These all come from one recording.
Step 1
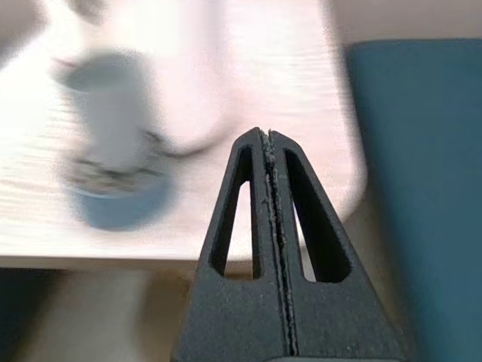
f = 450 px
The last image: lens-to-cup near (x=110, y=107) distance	43.0 centimeters
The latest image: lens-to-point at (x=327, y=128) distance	60.4 centimeters
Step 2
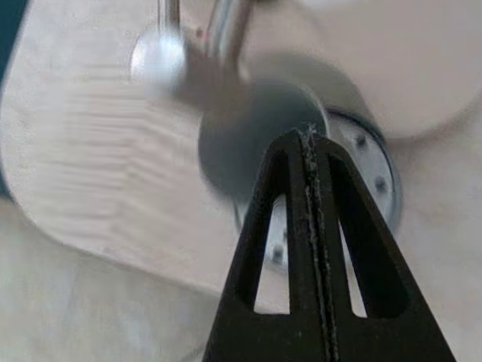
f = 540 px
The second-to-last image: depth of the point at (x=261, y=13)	94.9 centimeters
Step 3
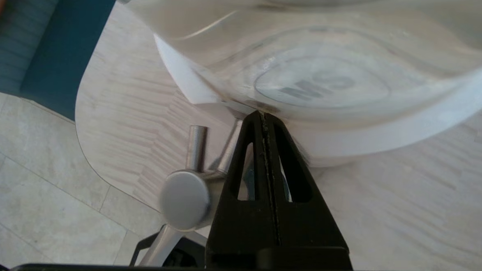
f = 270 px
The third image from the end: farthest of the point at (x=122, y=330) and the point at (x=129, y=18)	the point at (x=122, y=330)
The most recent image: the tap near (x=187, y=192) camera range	13.9 centimeters
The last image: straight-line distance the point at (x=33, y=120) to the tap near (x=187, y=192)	183.5 centimeters
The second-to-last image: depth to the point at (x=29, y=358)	148.0 centimeters
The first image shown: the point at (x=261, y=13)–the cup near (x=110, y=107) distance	62.0 centimeters
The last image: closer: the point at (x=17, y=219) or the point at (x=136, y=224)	the point at (x=136, y=224)
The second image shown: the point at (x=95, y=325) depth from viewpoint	140.0 centimeters
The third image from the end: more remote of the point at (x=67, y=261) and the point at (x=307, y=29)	the point at (x=307, y=29)
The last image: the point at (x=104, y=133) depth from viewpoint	43.3 centimeters
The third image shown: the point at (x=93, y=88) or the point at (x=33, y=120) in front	the point at (x=93, y=88)
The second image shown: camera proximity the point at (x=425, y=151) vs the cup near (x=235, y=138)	the cup near (x=235, y=138)
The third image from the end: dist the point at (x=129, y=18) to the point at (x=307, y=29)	51.0 centimeters
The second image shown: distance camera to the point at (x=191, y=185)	47.5 centimeters
